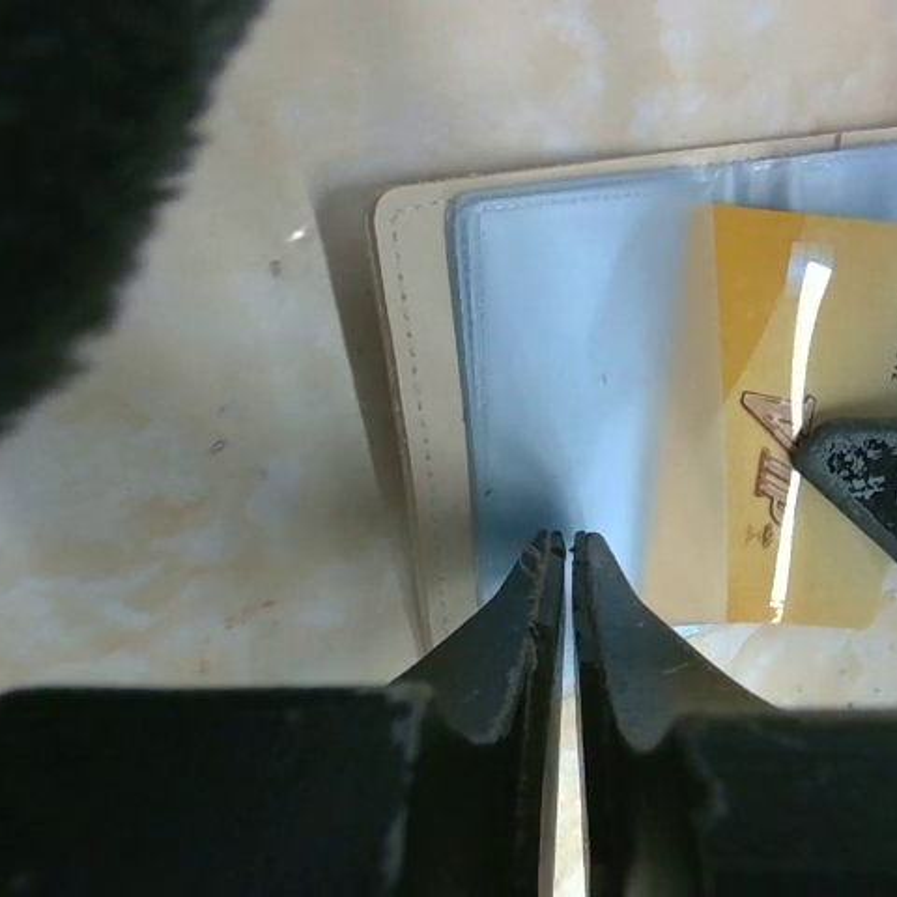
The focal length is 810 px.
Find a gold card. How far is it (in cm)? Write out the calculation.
Location: (813, 316)
Endpoints: (772, 622), (828, 218)
Apparent size = sqrt((828 - 772)^2 + (622 - 218)^2) = 408 px
True size: about 8.7 cm
Distance = focal length * true size / apparent size = 810 * 8.7 / 408 = 17.3 cm
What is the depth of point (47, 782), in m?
0.03
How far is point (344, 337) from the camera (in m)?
0.13
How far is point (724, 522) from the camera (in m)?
0.17
